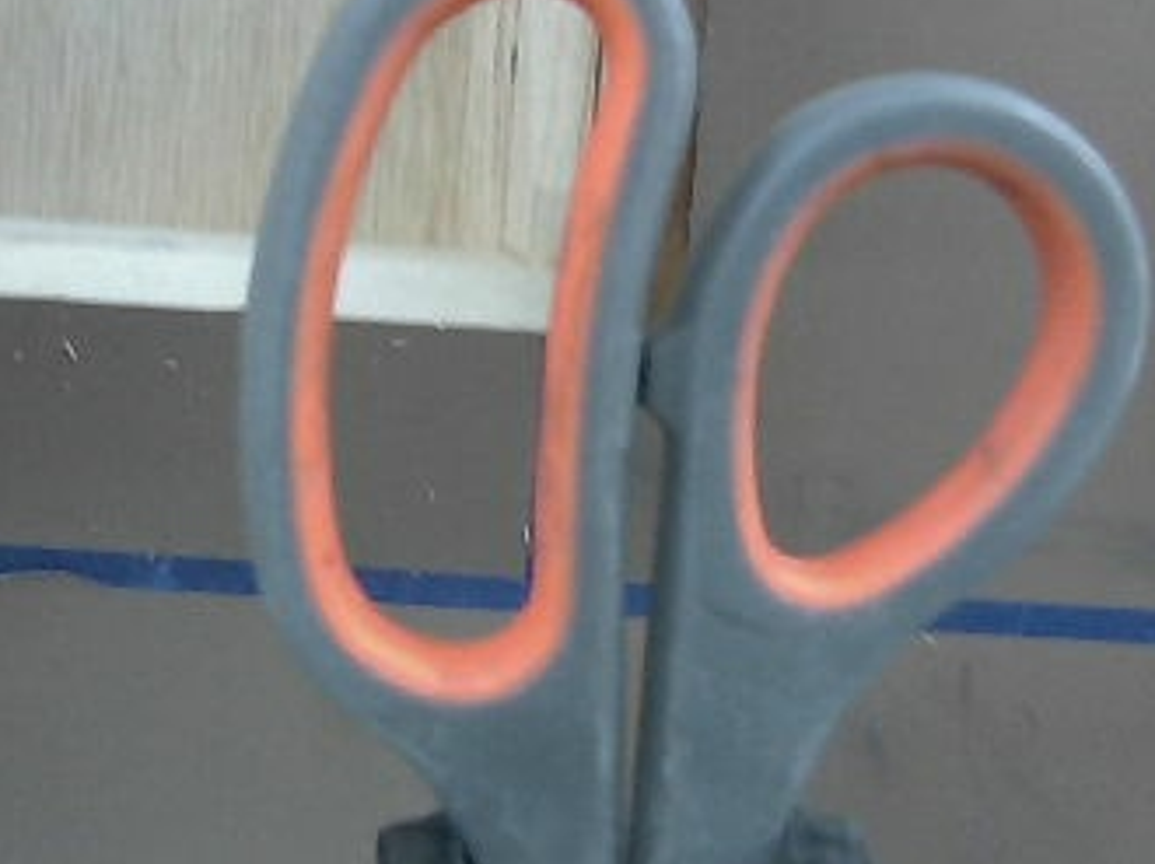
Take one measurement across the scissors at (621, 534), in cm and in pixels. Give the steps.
Real size ~ 6.3 cm
Edges: (247, 317), (868, 677)
Apparent size = sqrt((868 - 247)**2 + (677 - 317)**2) = 718 px
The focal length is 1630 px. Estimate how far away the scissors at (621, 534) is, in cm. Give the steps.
Depth = focal length * real size / apparent size = 1630 * 6.3 / 718 = 14.3 cm
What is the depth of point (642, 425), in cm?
15.6
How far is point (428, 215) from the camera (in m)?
0.312
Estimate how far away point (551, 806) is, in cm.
14.2
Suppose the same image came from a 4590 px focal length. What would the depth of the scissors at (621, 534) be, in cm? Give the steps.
Depth = focal length * real size / apparent size = 4590 * 6.3 / 718 = 40.3 cm
